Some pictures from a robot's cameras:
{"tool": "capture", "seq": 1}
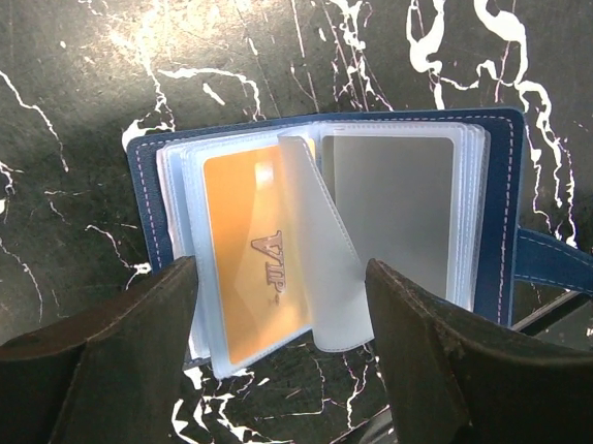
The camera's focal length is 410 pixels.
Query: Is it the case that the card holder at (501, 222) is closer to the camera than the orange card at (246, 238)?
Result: Yes.
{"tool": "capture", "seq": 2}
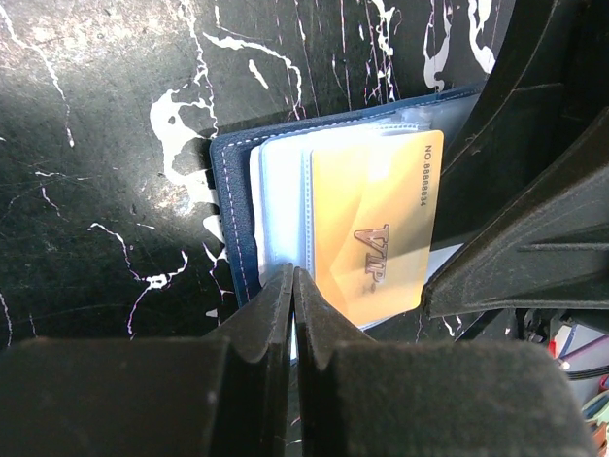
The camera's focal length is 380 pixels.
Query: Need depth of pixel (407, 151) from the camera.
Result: 140 millimetres.
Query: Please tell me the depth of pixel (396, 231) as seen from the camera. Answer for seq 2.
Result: 155 millimetres.
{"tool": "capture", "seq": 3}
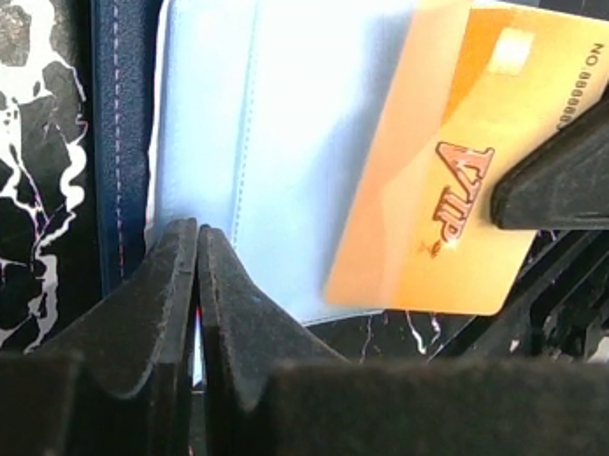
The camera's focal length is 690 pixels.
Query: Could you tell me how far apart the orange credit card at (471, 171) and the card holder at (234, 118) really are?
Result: 66 millimetres.
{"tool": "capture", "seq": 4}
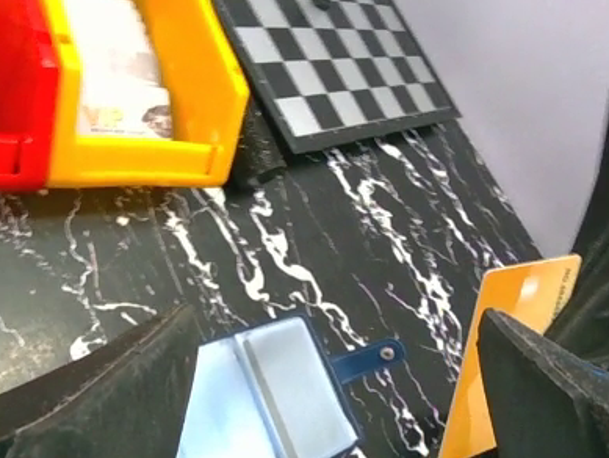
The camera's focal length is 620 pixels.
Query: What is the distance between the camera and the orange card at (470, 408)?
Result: 228 millimetres.
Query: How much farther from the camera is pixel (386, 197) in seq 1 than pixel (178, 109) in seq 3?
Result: 23 millimetres.
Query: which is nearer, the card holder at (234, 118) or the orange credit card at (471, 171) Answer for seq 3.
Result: The card holder.
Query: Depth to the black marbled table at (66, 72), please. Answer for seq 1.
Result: 141 millimetres.
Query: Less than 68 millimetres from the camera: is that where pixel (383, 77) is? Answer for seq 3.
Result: No.
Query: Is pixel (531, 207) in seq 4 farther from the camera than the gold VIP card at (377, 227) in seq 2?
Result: Yes.
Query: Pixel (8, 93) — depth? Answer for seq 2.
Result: 92 millimetres.
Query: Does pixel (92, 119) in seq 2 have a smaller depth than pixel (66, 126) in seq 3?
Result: Yes.
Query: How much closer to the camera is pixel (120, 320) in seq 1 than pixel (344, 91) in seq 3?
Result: 74 millimetres.
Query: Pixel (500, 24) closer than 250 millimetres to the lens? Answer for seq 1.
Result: Yes.
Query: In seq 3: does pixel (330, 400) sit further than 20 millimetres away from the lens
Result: Yes.
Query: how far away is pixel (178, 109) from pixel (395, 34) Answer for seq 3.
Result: 56 millimetres.
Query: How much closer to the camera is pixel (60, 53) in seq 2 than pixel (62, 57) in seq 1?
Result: 44 millimetres.
